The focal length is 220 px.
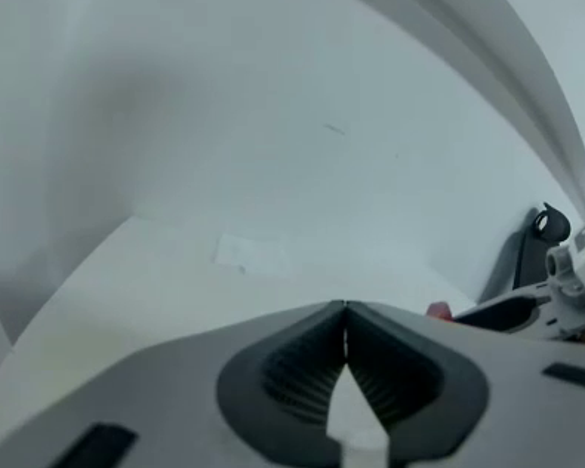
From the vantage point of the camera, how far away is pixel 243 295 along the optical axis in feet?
1.11

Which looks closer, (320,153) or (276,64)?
(276,64)

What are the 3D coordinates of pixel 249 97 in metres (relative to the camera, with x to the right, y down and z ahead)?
(-0.087, -0.238, 0.357)

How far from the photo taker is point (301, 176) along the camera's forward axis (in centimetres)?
44.0

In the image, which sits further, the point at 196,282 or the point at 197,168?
the point at 197,168

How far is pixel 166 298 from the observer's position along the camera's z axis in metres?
0.29

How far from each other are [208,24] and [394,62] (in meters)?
0.38

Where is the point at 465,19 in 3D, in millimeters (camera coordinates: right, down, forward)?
(412, -539, 289)

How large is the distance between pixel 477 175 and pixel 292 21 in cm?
66.5

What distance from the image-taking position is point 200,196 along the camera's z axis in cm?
42.6

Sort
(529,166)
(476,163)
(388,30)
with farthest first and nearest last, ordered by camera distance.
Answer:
(529,166) → (476,163) → (388,30)

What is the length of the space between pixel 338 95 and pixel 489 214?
2.310 ft

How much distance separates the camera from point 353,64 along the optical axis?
0.35m

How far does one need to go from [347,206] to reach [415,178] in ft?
0.64

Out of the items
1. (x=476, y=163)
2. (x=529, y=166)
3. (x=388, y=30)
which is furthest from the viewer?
(x=529, y=166)

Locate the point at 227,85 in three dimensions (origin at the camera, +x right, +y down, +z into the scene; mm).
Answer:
(-126, -251, 342)

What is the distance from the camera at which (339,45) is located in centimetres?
32.6

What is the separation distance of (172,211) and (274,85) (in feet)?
1.00

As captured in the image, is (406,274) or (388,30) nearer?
(388,30)

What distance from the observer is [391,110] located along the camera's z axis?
1.310ft

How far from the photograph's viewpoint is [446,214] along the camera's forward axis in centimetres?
56.2

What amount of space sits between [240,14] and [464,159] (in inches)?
25.73

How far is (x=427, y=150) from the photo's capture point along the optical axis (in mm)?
456
